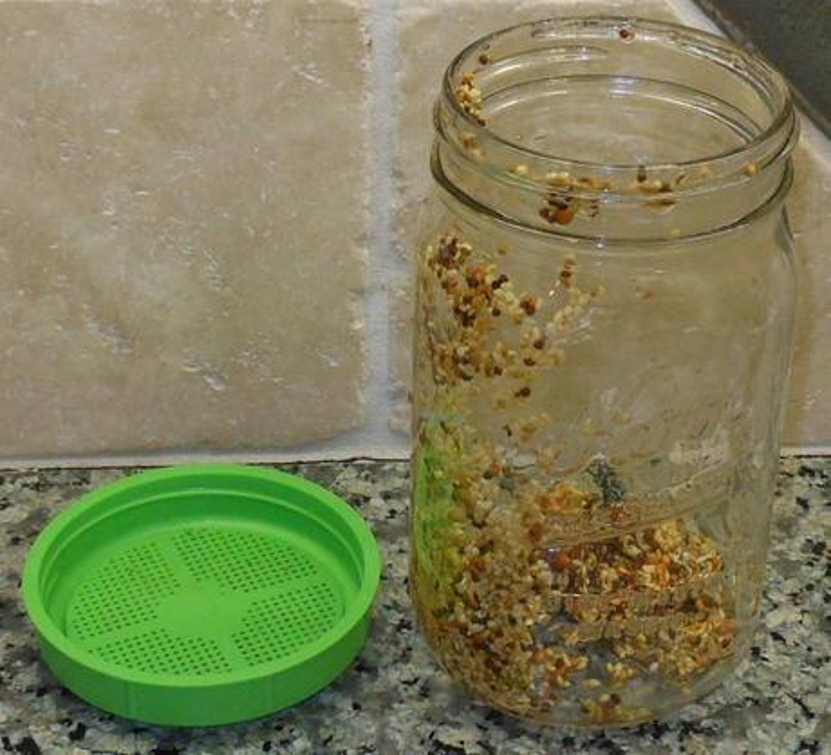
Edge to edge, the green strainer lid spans 9 cm.
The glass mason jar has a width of 9 cm.
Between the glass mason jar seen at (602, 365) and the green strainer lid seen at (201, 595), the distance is 12 cm.
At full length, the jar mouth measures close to 9 cm.
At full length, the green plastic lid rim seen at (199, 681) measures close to 9 cm.
